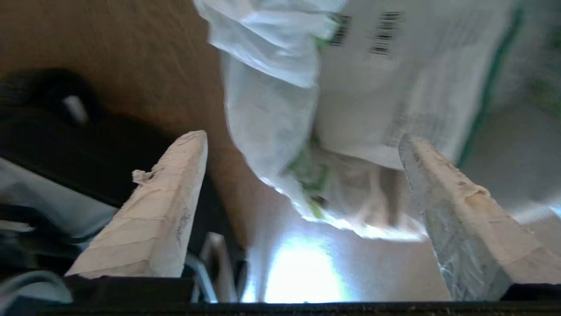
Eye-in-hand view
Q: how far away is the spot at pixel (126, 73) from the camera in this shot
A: ~47.0 cm
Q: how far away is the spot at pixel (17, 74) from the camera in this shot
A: ~45.2 cm
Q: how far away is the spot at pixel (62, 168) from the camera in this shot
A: ~33.5 cm
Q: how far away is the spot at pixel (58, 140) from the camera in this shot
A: ~35.6 cm
